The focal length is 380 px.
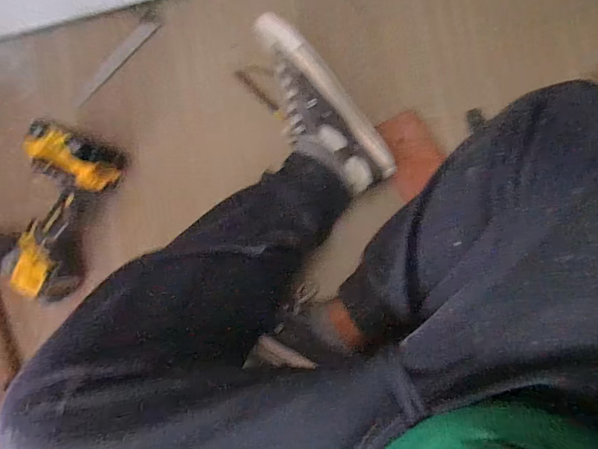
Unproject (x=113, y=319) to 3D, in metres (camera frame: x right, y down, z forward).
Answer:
(-0.184, 0.096, 0.408)

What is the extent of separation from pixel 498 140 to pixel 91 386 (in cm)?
49.2

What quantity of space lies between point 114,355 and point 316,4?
596 millimetres

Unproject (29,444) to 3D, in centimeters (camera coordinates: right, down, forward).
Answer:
(-22.4, 18.4, 34.5)

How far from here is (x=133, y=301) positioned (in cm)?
42.4

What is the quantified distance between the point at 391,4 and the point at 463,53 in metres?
0.145

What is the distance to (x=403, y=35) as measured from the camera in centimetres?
61.9

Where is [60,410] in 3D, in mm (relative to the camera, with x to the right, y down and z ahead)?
(-205, 161, 354)

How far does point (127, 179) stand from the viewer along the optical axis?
648mm

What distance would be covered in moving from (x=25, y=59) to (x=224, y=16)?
1.173 feet

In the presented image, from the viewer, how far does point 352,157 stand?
1.742 ft

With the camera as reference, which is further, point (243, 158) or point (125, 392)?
point (243, 158)

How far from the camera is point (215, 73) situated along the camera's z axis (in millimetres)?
663

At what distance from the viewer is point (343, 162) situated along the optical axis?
53.1cm

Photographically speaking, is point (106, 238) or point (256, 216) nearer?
point (256, 216)

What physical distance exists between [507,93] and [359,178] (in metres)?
0.272

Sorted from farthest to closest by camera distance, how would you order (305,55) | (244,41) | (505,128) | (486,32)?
(244,41) → (486,32) → (305,55) → (505,128)

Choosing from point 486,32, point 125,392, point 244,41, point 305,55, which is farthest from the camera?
point 244,41

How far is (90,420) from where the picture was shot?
1.197 ft

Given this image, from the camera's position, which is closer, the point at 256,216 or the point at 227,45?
the point at 256,216

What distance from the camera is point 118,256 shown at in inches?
25.54

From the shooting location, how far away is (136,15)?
28.47 inches

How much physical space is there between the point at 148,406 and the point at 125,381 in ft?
0.108
